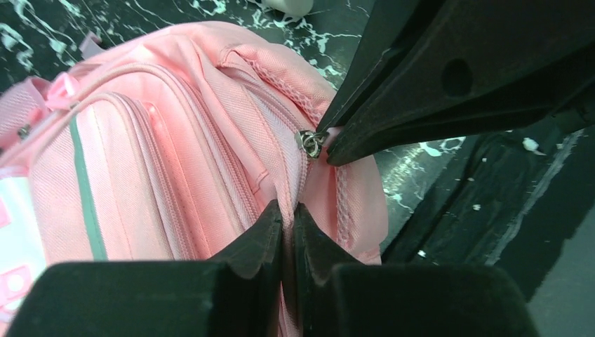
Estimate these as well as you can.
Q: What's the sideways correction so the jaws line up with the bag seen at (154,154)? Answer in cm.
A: left 7.3 cm
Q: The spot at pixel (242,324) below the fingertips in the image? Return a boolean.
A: true
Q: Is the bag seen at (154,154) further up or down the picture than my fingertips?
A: up
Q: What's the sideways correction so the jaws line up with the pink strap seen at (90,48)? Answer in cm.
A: left 23.7 cm
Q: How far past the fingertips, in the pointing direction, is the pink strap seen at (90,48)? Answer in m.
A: 0.257 m
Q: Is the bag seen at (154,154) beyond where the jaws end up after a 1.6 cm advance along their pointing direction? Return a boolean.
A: true
